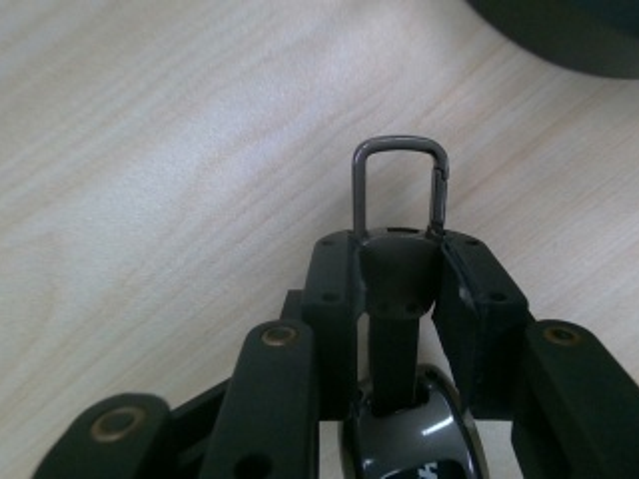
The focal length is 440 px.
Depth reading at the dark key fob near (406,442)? Approximately 0.088 metres
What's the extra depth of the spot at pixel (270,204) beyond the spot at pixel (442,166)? Approximately 0.037 metres
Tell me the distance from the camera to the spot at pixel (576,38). Approximately 0.106 metres
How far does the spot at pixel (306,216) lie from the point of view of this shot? Approximately 0.130 metres
